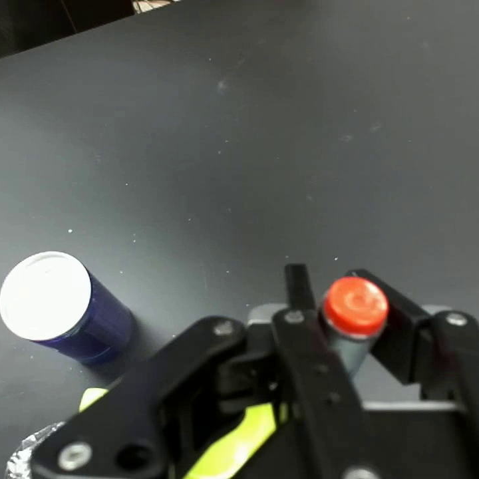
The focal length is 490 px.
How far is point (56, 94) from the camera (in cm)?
45.6
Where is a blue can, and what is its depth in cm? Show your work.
Location: (63, 311)
Edges: (51, 347), (84, 266)
Apparent size = √((84 − 51)² + (347 − 266)²) = 87 px
Physical size ≈ 4.8 cm
Distance from the camera = focal length × physical size / apparent size = 490 × 4.8 / 87 = 27.0 cm
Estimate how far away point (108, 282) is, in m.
0.384
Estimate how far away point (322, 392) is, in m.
0.092
